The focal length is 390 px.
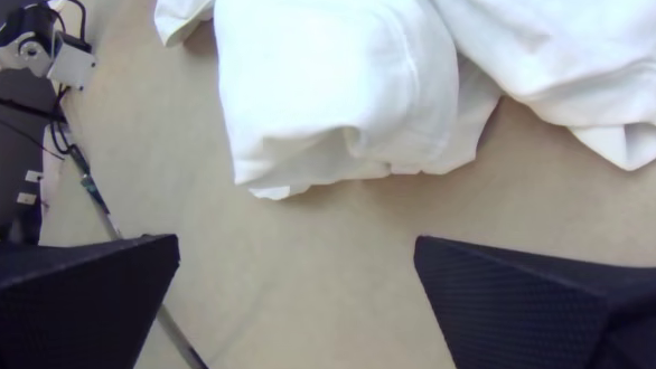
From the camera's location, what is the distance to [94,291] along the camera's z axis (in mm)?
64

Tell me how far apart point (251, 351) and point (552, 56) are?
27.9cm

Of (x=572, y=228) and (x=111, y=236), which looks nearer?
(x=572, y=228)

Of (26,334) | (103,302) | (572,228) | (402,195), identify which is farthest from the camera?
(402,195)

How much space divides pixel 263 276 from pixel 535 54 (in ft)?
0.756

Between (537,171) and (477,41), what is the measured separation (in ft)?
0.279

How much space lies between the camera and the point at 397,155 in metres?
0.186

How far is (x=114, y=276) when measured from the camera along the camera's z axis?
7.2 cm

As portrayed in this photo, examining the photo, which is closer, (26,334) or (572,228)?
(26,334)

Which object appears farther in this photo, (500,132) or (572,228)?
(500,132)

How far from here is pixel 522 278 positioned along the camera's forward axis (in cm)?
6.3

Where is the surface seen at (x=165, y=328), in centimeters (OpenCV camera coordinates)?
(-15.1, 14.0, 32.5)

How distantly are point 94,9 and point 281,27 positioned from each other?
511 millimetres

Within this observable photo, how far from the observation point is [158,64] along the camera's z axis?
0.374 metres

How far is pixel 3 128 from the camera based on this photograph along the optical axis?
4.685 ft

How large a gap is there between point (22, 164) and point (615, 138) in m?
2.311

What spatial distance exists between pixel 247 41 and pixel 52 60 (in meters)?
0.402

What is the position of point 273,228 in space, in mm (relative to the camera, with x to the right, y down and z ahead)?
(-40, 33, 280)

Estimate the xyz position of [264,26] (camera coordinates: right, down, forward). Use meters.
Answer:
(-0.033, -0.083, 0.188)

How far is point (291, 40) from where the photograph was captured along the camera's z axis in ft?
0.585

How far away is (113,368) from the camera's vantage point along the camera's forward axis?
0.069m

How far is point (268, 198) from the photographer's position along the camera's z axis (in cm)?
28.5

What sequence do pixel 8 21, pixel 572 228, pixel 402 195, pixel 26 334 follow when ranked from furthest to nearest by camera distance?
pixel 8 21 → pixel 402 195 → pixel 572 228 → pixel 26 334
